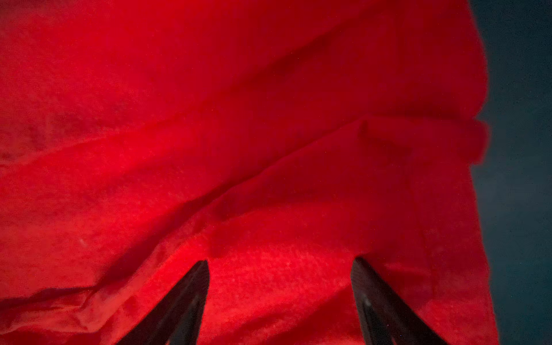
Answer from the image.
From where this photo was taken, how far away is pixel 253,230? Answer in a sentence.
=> Pixel 253,230 sits about 9.5 centimetres away.
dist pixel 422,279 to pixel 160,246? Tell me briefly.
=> About 13.1 centimetres.
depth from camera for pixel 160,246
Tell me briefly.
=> Maybe 10.5 centimetres.
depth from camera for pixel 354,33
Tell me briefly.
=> Roughly 6.6 centimetres.
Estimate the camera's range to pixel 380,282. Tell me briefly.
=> Looks like 7.7 centimetres.
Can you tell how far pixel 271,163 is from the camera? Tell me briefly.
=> 8.5 centimetres from the camera.
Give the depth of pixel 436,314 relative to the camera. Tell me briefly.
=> Depth: 9.2 centimetres.
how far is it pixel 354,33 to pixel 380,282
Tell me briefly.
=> Estimated: 8.8 centimetres.
